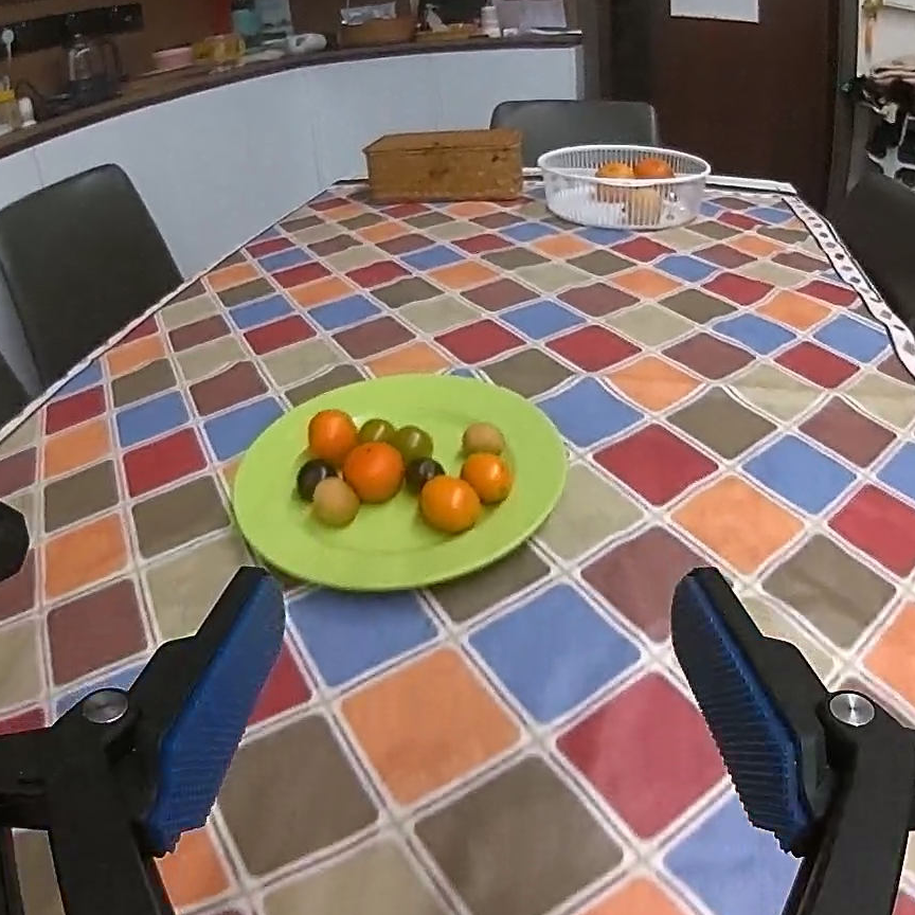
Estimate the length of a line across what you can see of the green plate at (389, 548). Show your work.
Actual size ≈ 21.8 cm
Edges: (234, 516), (564, 449)
Size in pixels = √((564 - 234)² + (516 - 449)²) = 337 px
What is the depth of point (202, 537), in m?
0.400
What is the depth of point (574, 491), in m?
0.422
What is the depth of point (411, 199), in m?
1.051
